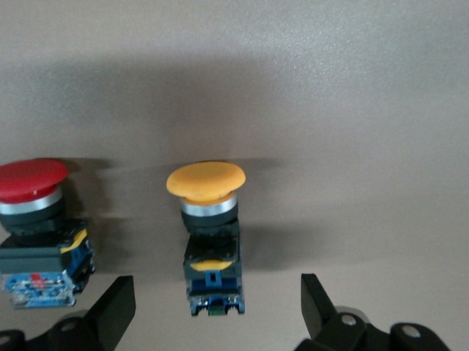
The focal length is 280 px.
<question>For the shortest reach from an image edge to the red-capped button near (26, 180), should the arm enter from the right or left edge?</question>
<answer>left</answer>
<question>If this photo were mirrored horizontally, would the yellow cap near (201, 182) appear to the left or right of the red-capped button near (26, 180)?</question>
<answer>left</answer>
